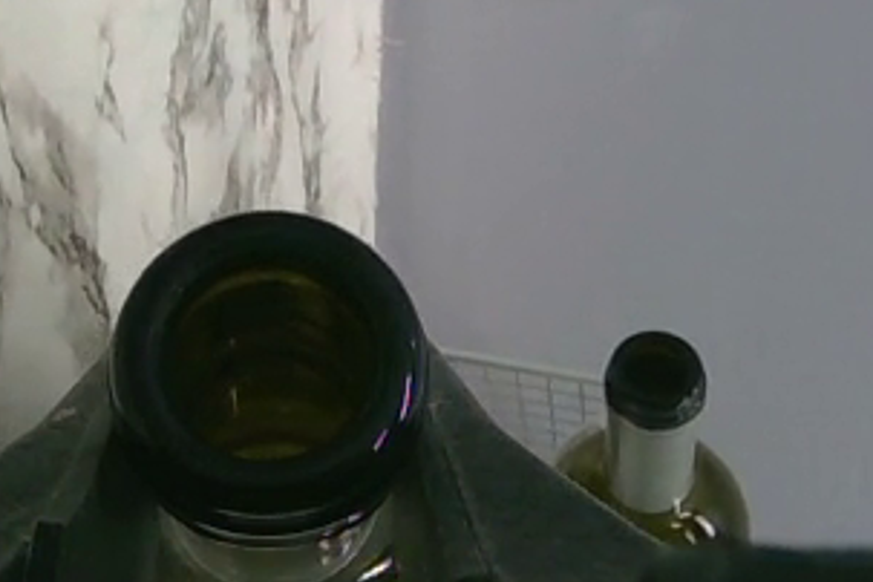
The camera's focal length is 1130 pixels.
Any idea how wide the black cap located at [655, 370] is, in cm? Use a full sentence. Side to side, the width of the black cap located at [655, 370] is about 2.7 cm.
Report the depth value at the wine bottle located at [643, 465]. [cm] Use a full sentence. Measured from the camera, the wine bottle located at [643, 465] is 34.5 cm away.
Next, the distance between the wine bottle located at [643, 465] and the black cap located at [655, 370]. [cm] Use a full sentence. The distance separating the wine bottle located at [643, 465] and the black cap located at [655, 370] is roughly 3.7 cm.
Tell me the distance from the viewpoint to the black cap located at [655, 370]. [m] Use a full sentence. From where the picture was taken, the black cap located at [655, 370] is about 0.326 m away.
